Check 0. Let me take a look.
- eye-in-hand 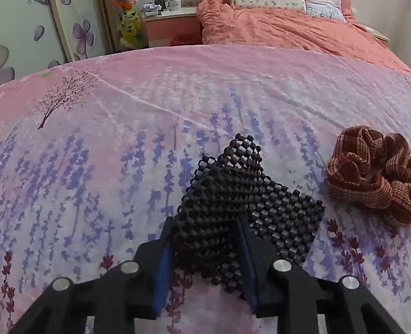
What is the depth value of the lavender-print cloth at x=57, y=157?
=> Estimated at 17.7 centimeters.
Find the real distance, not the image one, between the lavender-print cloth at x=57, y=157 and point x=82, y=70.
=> I get 18.0 centimeters.
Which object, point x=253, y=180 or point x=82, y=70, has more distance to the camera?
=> Point x=82, y=70 is further away.
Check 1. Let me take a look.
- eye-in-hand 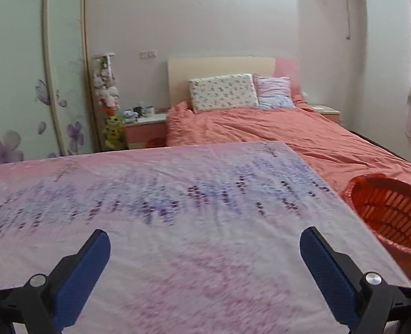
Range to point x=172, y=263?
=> The depth is 28.3 centimeters.
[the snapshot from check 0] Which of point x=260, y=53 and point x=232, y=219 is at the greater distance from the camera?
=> That would be point x=260, y=53.
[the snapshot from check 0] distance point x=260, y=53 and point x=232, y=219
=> About 27.2 centimeters apart.
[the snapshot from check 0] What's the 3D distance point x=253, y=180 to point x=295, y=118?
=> approx 10.1 centimeters
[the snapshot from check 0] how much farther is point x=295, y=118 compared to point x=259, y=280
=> Point x=295, y=118 is farther by 12.8 centimeters.
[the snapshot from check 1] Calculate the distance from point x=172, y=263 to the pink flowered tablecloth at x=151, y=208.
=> roughly 13.5 centimeters
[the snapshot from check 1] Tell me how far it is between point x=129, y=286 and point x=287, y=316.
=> I get 18.8 centimeters.
